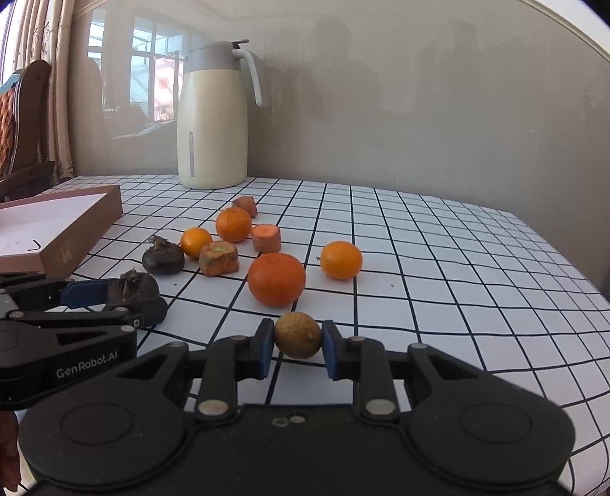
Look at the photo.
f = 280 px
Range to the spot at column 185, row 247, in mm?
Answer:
Approximately 257mm.
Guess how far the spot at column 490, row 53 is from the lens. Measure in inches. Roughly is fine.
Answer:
Approximately 15in.
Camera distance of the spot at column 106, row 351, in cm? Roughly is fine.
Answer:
Approximately 10cm.
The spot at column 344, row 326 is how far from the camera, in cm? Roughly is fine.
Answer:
Approximately 20cm.
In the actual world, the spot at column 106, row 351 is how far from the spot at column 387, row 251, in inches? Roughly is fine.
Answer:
Approximately 11in.
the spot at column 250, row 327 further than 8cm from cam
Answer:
Yes.
